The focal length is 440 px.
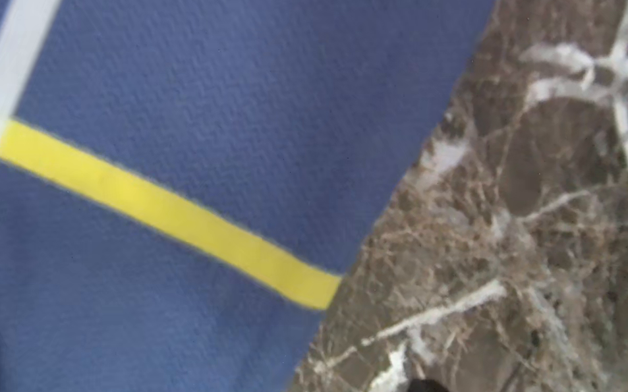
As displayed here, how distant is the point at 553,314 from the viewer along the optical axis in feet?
0.48

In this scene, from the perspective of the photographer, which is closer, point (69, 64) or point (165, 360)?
point (69, 64)

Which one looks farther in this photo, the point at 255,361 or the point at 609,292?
the point at 609,292

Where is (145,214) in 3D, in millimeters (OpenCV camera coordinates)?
(-35, 4, 87)

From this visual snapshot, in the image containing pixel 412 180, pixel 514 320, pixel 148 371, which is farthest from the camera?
pixel 514 320

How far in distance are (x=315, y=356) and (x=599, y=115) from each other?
0.304 ft

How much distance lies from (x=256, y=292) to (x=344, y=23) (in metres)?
0.06

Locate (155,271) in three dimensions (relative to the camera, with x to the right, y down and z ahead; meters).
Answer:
(-0.034, 0.015, 0.091)

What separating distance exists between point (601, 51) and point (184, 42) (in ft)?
0.34

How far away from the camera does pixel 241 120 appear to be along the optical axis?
89mm

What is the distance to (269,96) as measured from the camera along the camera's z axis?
0.09 metres

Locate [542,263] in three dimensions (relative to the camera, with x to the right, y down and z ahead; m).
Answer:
(0.058, 0.016, 0.141)

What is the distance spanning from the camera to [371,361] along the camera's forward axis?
133mm

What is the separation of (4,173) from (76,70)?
0.079 ft

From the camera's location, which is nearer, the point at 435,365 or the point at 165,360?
the point at 165,360

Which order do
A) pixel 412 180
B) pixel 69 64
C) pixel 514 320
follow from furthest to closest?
pixel 514 320 > pixel 412 180 > pixel 69 64

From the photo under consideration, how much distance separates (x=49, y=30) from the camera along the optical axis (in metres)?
0.07

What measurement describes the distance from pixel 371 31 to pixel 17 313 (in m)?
0.09

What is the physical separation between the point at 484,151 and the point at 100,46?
9.6 cm

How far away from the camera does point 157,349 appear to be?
3.76 inches

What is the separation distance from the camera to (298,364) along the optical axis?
12.6 centimetres

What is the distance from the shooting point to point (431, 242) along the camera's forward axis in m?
0.13

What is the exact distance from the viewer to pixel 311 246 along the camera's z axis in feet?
0.35
